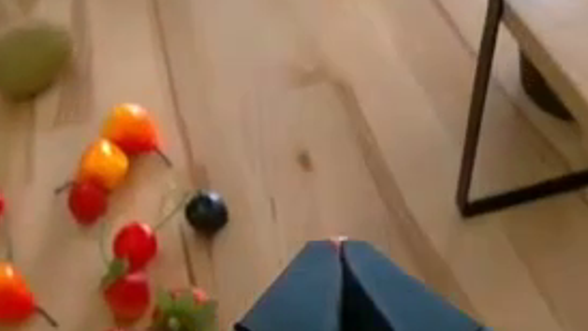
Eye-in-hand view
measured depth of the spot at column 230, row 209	41.9 cm.
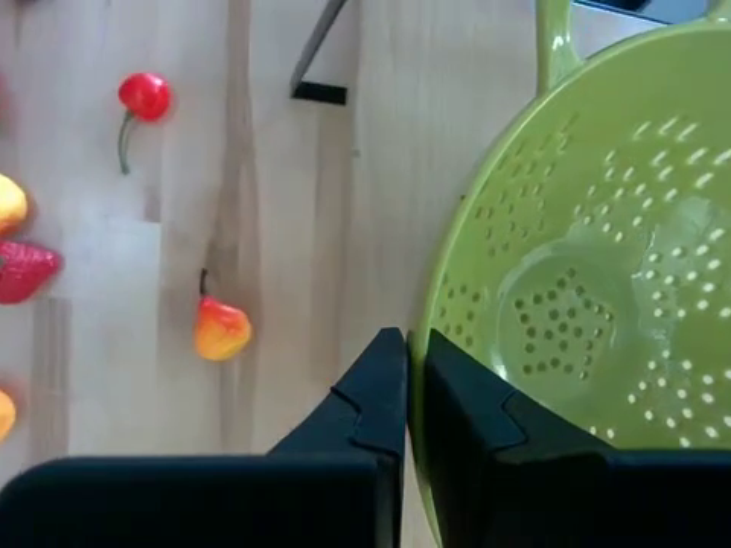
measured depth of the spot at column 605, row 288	15.6 cm.
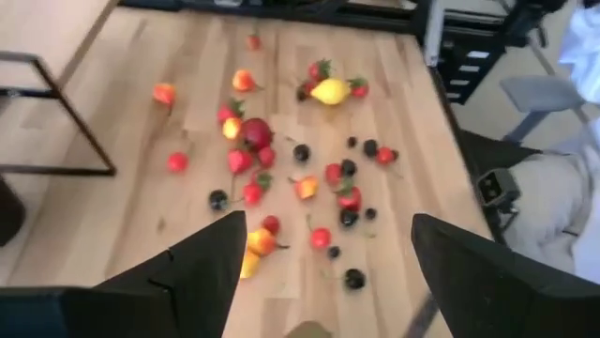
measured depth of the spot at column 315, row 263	37.4 cm.
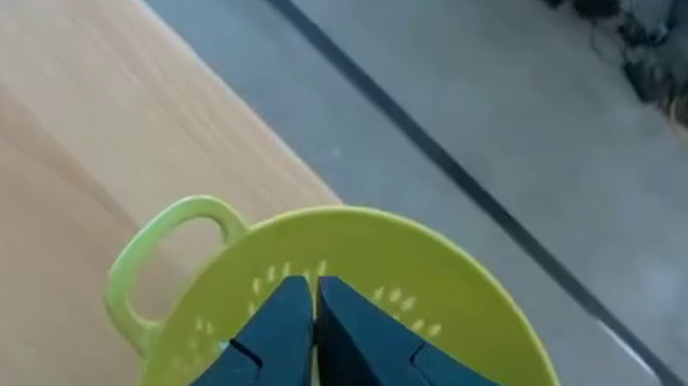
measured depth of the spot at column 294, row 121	159.8 cm.
